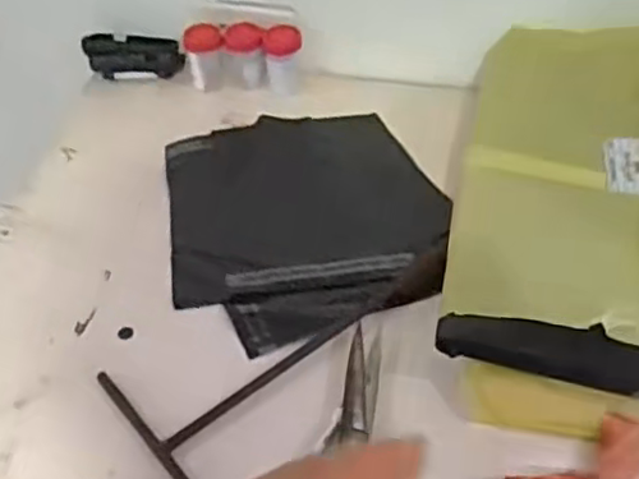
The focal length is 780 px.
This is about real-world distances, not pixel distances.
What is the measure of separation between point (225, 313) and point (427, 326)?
0.17m

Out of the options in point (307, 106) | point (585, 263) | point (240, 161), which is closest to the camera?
point (585, 263)

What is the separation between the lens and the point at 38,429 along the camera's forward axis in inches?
23.24

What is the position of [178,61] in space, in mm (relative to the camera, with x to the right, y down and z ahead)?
(-166, -209, 916)

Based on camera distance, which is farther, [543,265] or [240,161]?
[240,161]

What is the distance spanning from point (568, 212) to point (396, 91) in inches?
11.75

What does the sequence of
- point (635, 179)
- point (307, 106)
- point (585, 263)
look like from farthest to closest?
1. point (307, 106)
2. point (635, 179)
3. point (585, 263)

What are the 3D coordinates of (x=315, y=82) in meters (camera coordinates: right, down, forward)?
(-0.006, -0.181, 0.907)

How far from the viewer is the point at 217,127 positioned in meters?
0.87

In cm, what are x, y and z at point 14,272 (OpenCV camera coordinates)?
(-28.5, 3.1, 71.5)

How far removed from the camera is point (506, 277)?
62.9 cm

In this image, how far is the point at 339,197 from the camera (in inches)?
30.24

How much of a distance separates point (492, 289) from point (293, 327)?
16.6 centimetres

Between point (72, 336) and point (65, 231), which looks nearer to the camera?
point (72, 336)

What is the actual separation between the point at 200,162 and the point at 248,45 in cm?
17.5

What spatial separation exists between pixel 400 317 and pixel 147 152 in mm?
346

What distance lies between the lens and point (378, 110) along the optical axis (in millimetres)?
881

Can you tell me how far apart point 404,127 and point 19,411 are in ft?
1.61

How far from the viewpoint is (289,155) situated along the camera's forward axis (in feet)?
2.63

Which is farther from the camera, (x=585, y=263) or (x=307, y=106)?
(x=307, y=106)

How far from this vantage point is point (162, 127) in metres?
0.87

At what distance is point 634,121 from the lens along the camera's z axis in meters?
0.79

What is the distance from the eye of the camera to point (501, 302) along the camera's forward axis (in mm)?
610
